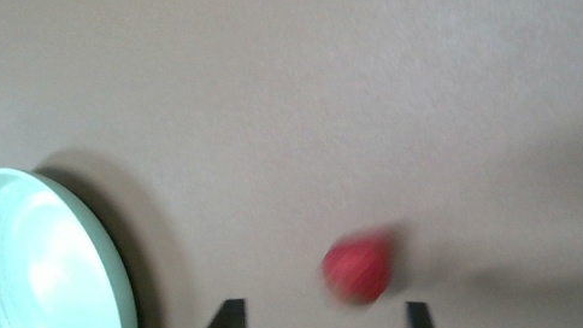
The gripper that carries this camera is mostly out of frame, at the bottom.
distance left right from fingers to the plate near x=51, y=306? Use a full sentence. The off-center distance of the plate near x=51, y=306 from the gripper centerline is 21.9 cm to the left.
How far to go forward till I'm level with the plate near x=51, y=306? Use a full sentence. The approach depth from the fingertips to the plate near x=51, y=306 is about 17.8 cm.
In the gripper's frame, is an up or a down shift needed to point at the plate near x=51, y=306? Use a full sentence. To aim directly at the plate near x=51, y=306, the end effector must shift, in its own frame, down.
